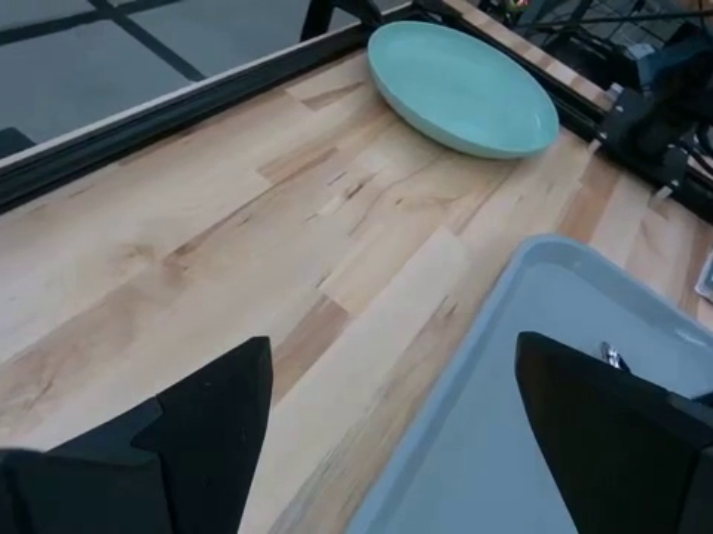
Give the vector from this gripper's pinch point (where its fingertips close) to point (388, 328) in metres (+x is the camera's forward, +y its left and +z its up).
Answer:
(0.263, -0.016, -0.027)

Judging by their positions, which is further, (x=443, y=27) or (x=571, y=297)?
(x=443, y=27)

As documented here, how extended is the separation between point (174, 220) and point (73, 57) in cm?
183.7

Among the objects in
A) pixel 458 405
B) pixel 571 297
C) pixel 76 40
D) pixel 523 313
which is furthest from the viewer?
pixel 76 40

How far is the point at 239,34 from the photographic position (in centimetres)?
223.2

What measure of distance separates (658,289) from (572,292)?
5.13 inches

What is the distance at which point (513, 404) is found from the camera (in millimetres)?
365

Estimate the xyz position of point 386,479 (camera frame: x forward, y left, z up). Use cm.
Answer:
(30.0, -1.9, -13.4)

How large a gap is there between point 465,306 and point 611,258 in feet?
0.711

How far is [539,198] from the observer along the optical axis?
0.547 metres

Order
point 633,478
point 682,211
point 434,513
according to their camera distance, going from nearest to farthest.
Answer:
1. point 633,478
2. point 434,513
3. point 682,211

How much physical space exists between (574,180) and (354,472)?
0.463 metres

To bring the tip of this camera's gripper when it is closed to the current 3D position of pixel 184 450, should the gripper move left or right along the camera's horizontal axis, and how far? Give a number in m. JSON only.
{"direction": "left", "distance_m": 0.031}

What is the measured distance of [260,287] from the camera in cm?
35.8

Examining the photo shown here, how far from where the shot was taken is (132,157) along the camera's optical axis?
39.0cm

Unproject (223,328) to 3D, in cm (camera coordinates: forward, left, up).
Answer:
(32.9, 9.1, -4.2)

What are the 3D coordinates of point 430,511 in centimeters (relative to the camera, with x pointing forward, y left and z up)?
(29.8, -4.6, -15.2)

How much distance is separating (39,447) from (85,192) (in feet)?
0.615

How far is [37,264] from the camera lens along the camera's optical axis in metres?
0.312

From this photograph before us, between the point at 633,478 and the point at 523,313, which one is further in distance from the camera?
the point at 523,313

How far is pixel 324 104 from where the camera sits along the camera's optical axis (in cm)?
52.0

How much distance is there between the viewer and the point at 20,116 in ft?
5.013

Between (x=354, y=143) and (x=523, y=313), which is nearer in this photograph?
(x=523, y=313)

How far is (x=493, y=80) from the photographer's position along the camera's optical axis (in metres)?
0.658

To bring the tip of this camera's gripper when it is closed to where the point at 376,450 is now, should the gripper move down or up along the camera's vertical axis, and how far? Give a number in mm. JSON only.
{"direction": "down", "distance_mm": 99}

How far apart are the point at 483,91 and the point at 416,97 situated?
12.1 cm

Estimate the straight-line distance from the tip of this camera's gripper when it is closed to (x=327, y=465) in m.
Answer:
0.215
